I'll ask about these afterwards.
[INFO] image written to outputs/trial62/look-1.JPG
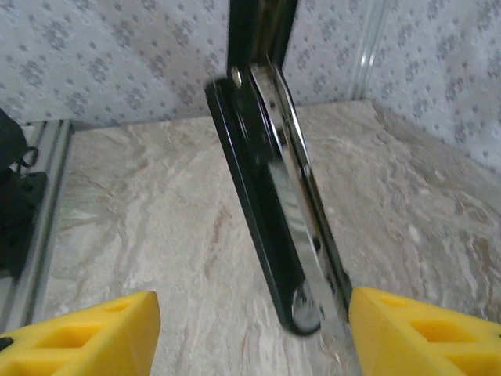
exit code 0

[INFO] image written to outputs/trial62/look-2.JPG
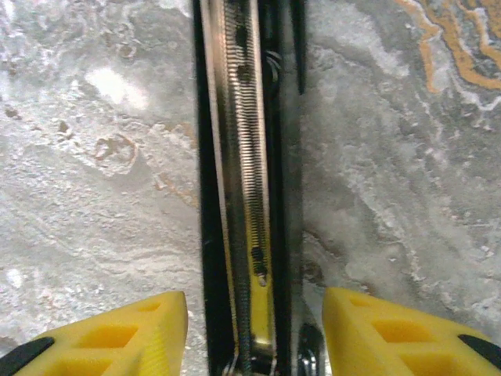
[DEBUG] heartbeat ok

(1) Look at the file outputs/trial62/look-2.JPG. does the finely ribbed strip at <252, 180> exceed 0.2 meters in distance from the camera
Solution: No
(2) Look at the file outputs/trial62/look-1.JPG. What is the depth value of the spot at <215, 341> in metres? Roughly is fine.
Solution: Roughly 0.29 meters
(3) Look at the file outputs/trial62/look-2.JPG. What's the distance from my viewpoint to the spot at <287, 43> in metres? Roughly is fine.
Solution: Roughly 0.09 meters
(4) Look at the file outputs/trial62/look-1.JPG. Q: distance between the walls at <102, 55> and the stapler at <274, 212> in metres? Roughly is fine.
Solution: Roughly 0.61 meters
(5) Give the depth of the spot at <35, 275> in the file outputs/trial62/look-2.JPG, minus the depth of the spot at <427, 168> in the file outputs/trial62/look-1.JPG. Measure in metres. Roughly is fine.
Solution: -0.40 meters
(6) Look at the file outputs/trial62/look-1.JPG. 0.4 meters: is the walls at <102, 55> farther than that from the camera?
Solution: Yes
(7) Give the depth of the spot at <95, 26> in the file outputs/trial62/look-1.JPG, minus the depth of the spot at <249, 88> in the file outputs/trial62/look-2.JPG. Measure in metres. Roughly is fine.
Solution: 0.50 meters
